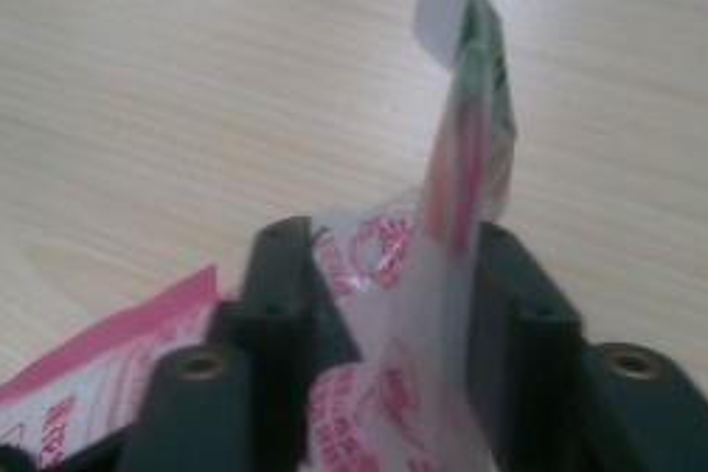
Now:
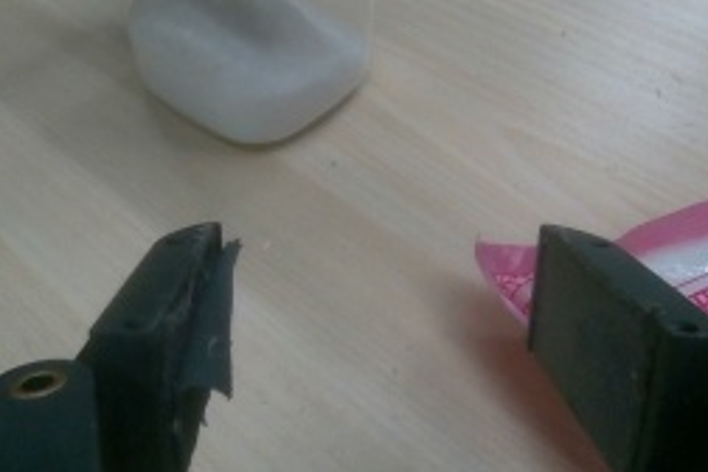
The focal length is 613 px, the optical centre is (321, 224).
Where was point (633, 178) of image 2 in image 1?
[145, 271]
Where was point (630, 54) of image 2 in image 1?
[176, 140]
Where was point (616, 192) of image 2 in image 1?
[125, 289]
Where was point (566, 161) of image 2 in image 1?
[82, 268]
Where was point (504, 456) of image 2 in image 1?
out of view
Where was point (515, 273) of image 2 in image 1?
out of view
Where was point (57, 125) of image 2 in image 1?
out of view
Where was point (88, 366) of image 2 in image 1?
on the gripper
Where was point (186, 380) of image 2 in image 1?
on the gripper
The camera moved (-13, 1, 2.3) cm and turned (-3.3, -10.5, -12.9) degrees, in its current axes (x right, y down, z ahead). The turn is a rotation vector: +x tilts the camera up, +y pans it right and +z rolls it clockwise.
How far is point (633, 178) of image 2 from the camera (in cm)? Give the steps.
In image 1: (145, 271)
Lens distortion: small
Corrected for the turn = (145, 271) rotated by (3.3, 10.5, 12.9) degrees = (259, 208)
Disparity in x = 259 − 633 = -374 px
Pixels from centre = 259 − 321 = -62 px
Depth = (focal length × move right − pixels from centre × move ahead) ÷ disparity = (613 × (-13) − (-62) × 2.3) ÷ (-374) = (-7969 − (-142.6)) ÷ (-374) = -7826.4 ÷ (-374) = 20.9 cm
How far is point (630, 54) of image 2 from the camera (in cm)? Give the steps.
In image 1: (176, 140)
Lens distortion: small
Corrected for the turn = (176, 140) rotated by (3.3, 10.5, 12.9) degrees = (315, 89)
Disparity in x = 315 − 630 = -315 px
Pixels from centre = 315 − 321 = -6 px
Depth = (focal length × move right − pixels from centre × move ahead) ÷ disparity = (613 × (-13) − (-6) × 2.3) ÷ (-315) = (-7969 − (-13.8)) ÷ (-315) = -7955.2 ÷ (-315) = 25.3 cm
